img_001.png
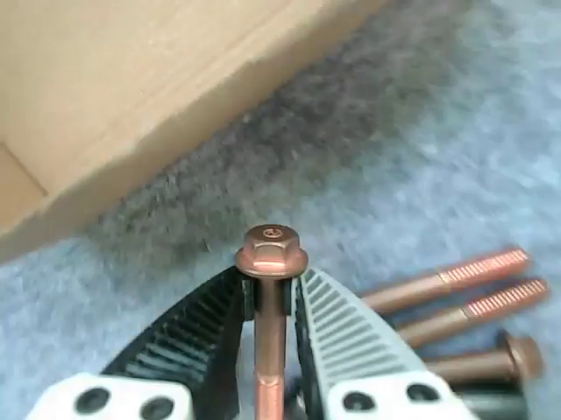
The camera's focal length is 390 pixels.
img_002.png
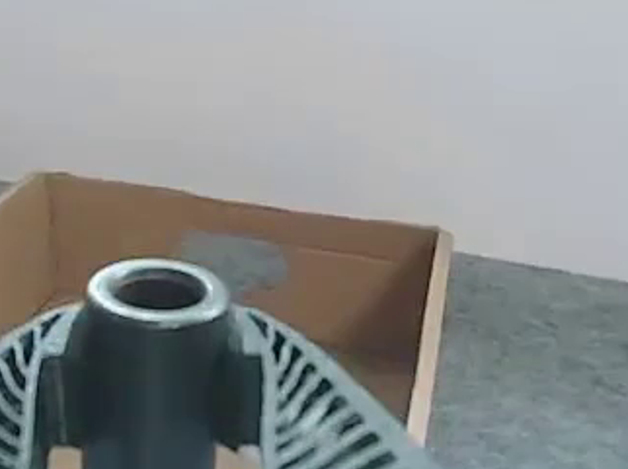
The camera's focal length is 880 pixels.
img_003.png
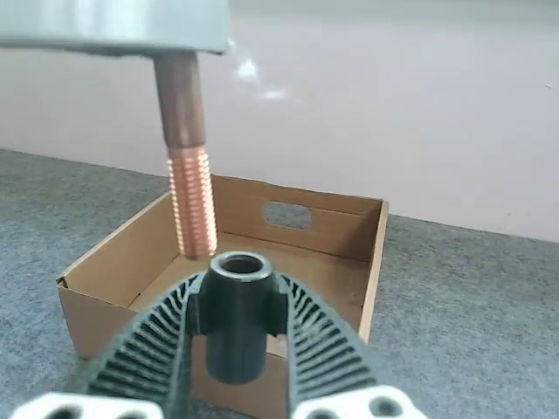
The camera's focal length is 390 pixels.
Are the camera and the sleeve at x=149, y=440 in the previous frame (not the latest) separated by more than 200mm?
No.
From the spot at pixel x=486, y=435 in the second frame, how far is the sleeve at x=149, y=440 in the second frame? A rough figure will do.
268mm.
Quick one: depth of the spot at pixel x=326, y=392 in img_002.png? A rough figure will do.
107mm.
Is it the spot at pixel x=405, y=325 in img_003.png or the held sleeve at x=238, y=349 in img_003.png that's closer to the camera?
The held sleeve at x=238, y=349 in img_003.png.
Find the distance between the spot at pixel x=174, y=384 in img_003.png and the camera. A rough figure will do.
81mm.
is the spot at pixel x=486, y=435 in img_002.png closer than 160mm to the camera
No.
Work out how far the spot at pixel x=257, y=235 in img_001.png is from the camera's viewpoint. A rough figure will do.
111mm.
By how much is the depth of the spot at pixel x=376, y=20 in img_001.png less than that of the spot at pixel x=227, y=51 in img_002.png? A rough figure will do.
345mm.
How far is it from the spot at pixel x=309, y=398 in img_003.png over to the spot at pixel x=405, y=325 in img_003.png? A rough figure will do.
254mm.
